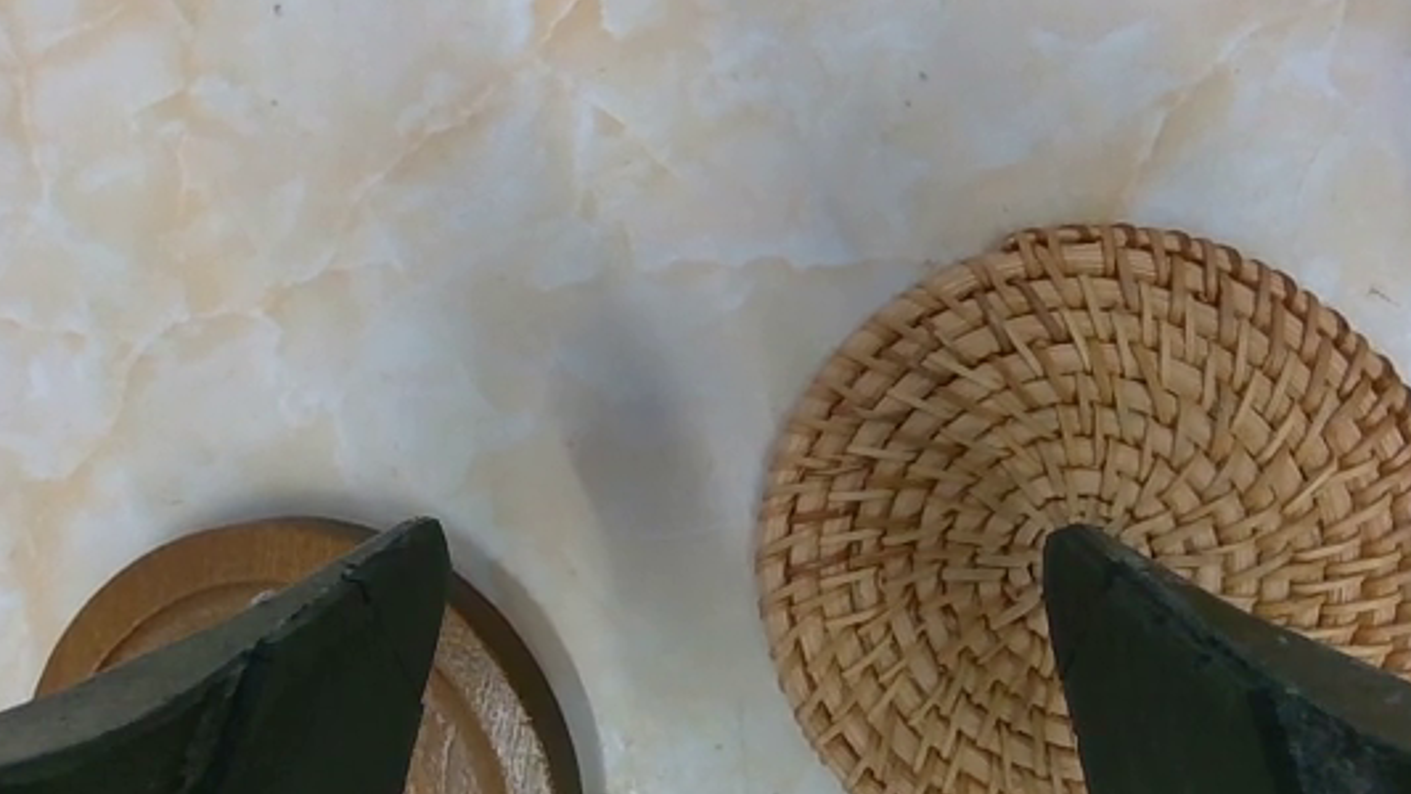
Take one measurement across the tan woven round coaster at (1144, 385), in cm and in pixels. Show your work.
Real size: about 10.5 cm
Opposite edges: (801, 721), (1387, 366)
Size in the image = sqrt((1387 - 801)^2 + (721 - 366)^2) = 685 px
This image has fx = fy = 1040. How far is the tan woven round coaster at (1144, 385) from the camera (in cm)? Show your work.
Distance = focal length * real size / size in the image = 1040 * 10.5 / 685 = 15.9 cm
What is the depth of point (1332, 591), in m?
0.154
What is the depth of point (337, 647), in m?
0.112
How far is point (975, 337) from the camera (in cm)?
16.3
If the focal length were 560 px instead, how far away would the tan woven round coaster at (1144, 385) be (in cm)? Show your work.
Distance = focal length * real size / size in the image = 560 * 10.5 / 685 = 8.6 cm
